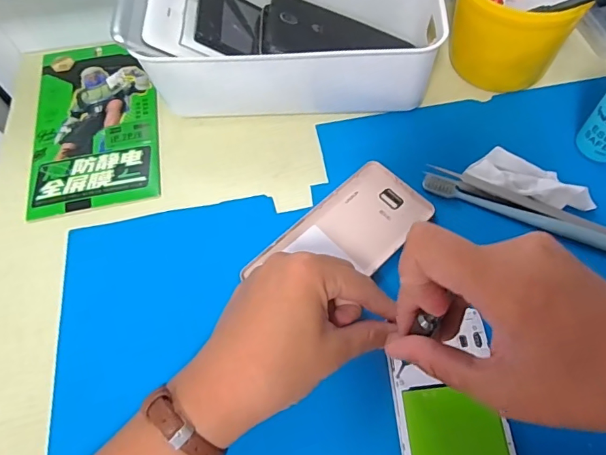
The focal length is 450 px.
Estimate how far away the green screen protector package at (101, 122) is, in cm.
41.3
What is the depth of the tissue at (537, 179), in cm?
37.0
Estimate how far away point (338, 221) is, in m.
0.35
